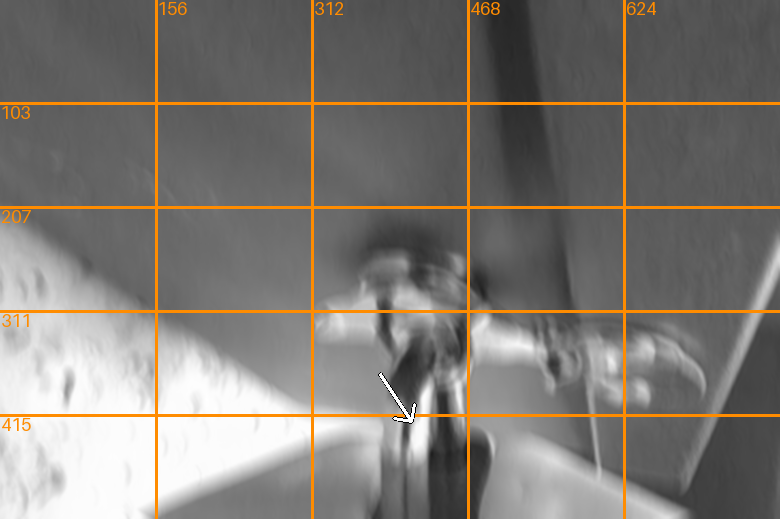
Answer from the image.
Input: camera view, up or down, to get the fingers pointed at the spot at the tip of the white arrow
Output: up
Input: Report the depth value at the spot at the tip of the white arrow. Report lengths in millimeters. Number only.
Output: 78
